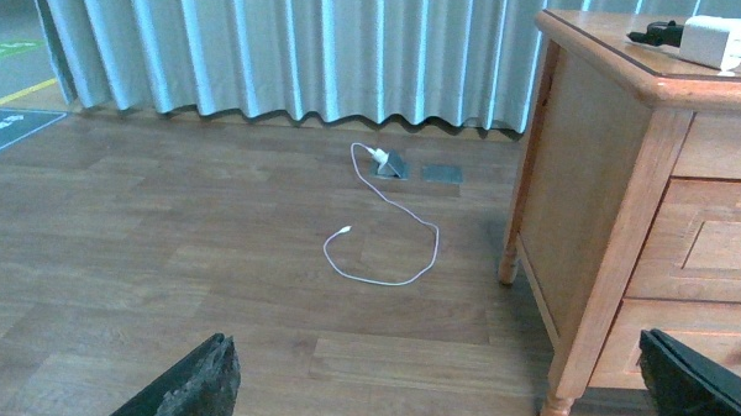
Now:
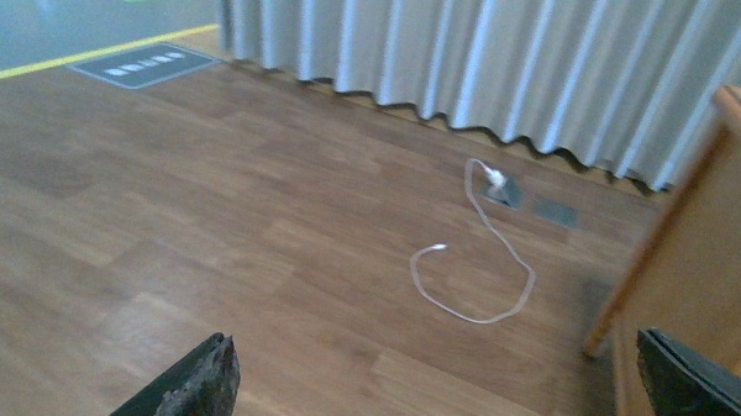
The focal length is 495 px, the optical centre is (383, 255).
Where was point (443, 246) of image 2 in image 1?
[349, 227]
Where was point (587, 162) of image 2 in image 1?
[457, 123]
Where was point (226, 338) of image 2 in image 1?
on the gripper
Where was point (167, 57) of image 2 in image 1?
[5, 122]
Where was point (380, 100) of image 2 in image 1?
[250, 113]
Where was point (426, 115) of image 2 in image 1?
[298, 116]
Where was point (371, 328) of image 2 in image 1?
[302, 319]
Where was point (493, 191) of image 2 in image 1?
[381, 169]
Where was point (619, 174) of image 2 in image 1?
[487, 127]
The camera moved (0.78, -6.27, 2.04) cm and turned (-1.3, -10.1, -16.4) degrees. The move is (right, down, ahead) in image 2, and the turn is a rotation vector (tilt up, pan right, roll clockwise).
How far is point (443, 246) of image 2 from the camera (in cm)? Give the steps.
Match in image 1: (349, 227)
Lens distortion: small
Without the rotation = (349, 227) rotated by (1.3, 10.1, 16.4) degrees = (446, 220)
Shift in y = 220 - 246 = -26 px
Pixels from centre = 220 - 255 = -35 px
Depth = (focal length · move down - pixels from centre · move ahead) / shift = (495 · (-6.27) - (-35) · 2.04) / (-26) = (-3103.65 - (-71.4)) / (-26) = -3032.25 / (-26) = 116.6 cm
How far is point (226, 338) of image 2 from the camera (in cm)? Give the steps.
Match in image 1: it moves with the camera, so can't triangulate
Depth ≈ 9.8 cm
